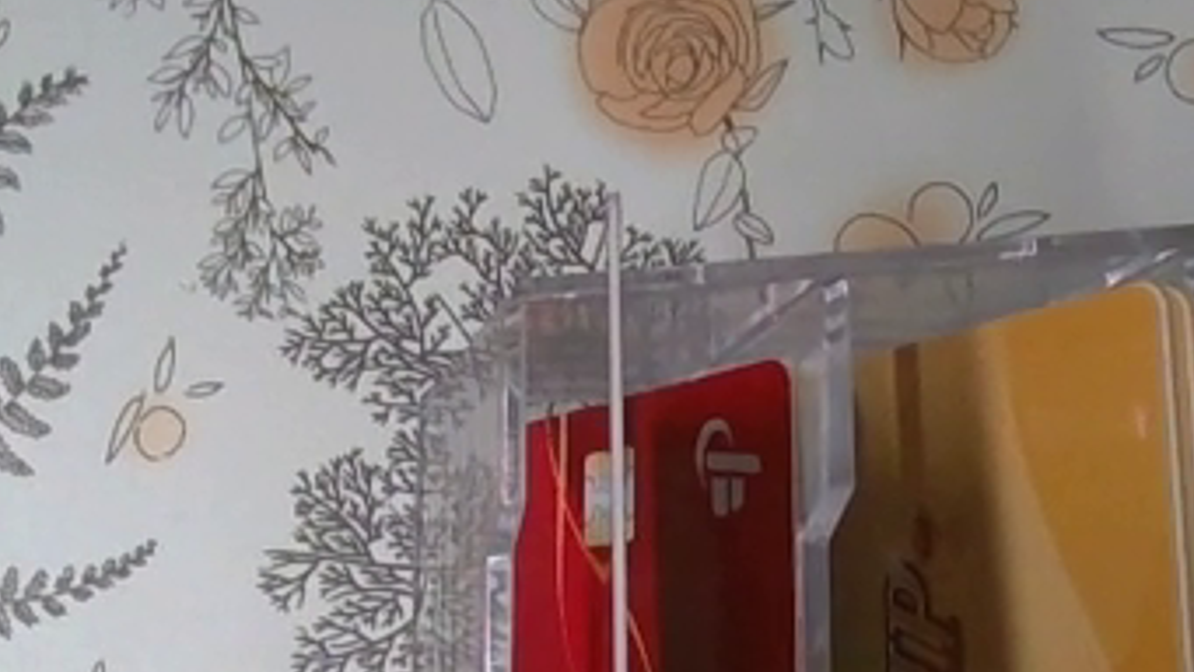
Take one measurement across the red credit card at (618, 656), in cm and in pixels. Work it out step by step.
True size ≈ 3.0 cm
Edges: (512, 656), (796, 656)
Size in the image = 796 − 512 = 284 px
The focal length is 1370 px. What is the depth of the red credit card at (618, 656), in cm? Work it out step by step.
Distance = focal length × true size / size in the image = 1370 × 3.0 / 284 = 14.5 cm
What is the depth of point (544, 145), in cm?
19.4
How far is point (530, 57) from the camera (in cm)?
19.7
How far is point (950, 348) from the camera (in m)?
0.138
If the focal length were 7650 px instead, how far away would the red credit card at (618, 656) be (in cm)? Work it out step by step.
Distance = focal length × true size / size in the image = 7650 × 3.0 / 284 = 80.8 cm
